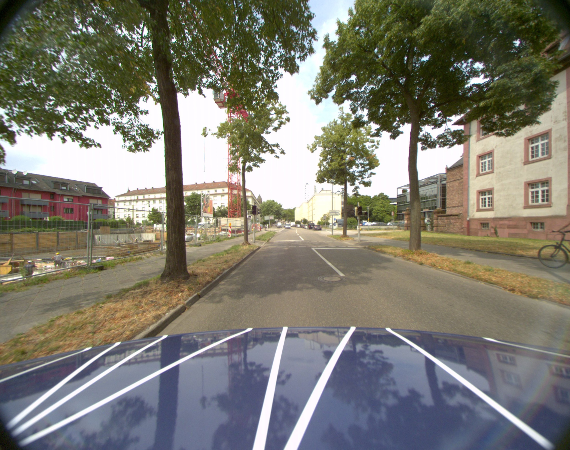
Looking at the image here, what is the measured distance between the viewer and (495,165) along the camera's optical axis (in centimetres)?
1727

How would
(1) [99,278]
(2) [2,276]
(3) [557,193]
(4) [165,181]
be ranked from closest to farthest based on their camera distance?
(4) [165,181] < (1) [99,278] < (3) [557,193] < (2) [2,276]

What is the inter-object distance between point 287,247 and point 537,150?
19.3 metres

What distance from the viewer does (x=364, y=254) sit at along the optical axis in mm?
10476

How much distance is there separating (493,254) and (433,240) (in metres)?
5.77

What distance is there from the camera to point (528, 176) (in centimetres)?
1491

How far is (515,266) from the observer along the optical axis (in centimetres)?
665

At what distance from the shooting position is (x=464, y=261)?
7607 millimetres

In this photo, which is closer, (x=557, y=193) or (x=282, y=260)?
(x=282, y=260)

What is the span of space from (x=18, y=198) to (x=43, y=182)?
22.8 feet

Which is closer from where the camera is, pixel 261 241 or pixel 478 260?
pixel 478 260

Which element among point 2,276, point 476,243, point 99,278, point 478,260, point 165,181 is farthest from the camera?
point 2,276

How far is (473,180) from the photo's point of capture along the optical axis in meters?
19.3

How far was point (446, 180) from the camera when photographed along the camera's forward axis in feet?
202

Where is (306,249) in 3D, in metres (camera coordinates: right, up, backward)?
(1.30, -1.39, -12.53)

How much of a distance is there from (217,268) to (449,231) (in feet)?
83.1

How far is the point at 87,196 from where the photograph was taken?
2034 inches

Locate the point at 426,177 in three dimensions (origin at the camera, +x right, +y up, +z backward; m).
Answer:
(50.17, 17.69, -71.31)

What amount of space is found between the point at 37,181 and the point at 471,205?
3101 inches

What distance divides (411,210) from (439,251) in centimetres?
299

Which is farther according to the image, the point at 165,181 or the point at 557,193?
the point at 557,193

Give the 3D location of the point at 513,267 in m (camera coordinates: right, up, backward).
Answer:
(7.35, -1.32, -6.47)

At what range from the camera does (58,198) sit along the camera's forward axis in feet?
151
